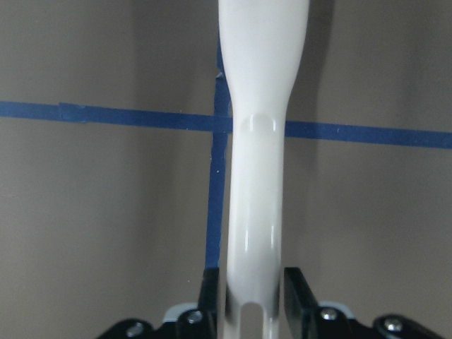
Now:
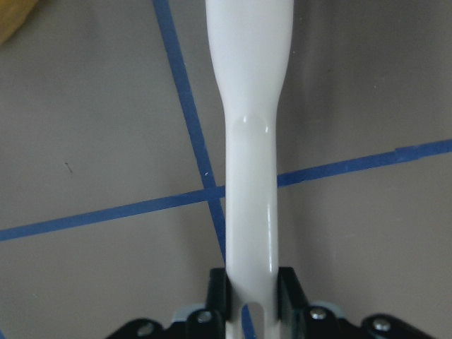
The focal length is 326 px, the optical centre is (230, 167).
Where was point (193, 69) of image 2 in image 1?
out of view
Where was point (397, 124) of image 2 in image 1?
[59, 73]
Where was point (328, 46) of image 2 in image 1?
out of view
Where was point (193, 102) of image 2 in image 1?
out of view
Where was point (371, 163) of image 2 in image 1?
[30, 112]
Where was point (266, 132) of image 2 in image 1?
moved
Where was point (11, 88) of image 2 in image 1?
out of view
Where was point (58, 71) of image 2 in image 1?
out of view
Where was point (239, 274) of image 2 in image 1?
moved
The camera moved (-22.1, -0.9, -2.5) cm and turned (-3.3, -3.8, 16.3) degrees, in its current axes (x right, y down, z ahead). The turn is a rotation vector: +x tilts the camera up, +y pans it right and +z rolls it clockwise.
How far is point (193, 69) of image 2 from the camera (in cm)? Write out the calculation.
Same point in image 1: out of view, so can't triangulate
Depth by eye ≈ 21.9 cm
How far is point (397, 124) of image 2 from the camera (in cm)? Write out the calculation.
Same point in image 1: (59, 73)
Lens distortion: small
Corrected for the turn = (59, 73) rotated by (3.3, 3.8, -16.3) degrees = (62, 104)
Shift in x = 62 − 397 = -335 px
Pixels from centre = 62 − 230 = -168 px
Depth = (focal length × move right − pixels from centre × move ahead) / shift = (326 × (-22.1) − (-168) × (-2.5)) / (-335) = (-7204.6 − 420) / (-335) = -7624.6 / (-335) = 22.8 cm
